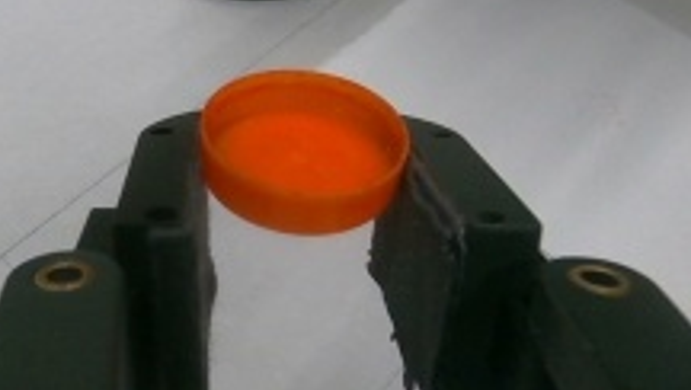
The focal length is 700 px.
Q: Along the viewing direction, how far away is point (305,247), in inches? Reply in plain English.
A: The distance between the lens and point (305,247) is 7.0 in.
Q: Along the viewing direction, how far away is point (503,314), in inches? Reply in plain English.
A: The distance between the lens and point (503,314) is 3.5 in.
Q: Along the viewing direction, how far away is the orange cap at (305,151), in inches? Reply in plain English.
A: The distance between the lens and the orange cap at (305,151) is 4.4 in.
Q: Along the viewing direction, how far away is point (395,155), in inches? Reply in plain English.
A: The distance between the lens and point (395,155) is 4.5 in.
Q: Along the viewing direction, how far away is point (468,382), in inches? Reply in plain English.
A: The distance between the lens and point (468,382) is 3.7 in.
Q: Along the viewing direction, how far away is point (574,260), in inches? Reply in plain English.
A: The distance between the lens and point (574,260) is 3.5 in.
